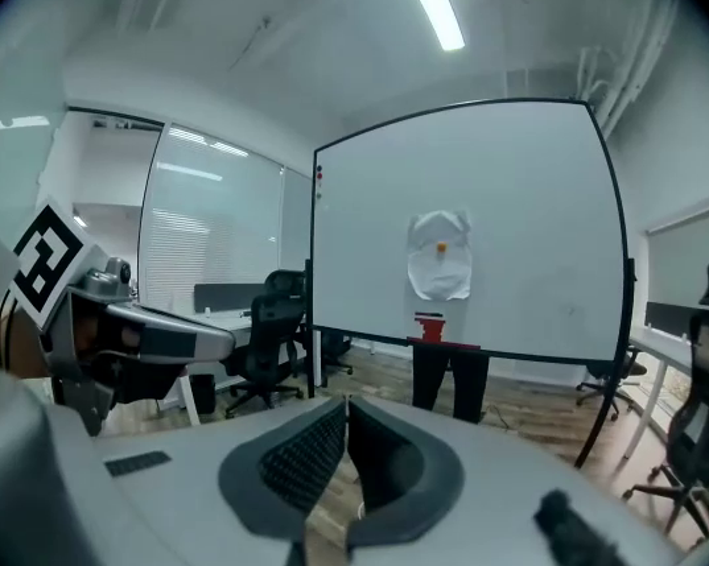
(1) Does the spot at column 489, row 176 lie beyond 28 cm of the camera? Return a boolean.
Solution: true
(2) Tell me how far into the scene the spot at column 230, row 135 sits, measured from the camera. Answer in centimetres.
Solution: 152.8 cm
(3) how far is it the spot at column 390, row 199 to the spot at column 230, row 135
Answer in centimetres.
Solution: 194.0 cm
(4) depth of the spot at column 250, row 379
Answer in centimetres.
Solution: 115.9 cm
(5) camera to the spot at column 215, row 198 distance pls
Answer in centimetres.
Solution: 150.3 cm
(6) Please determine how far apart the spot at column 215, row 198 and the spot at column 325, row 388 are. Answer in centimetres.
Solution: 207.8 cm
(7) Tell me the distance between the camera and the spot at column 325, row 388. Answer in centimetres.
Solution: 180.6 cm
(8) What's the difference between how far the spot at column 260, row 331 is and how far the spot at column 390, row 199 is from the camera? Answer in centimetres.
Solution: 40.5 cm
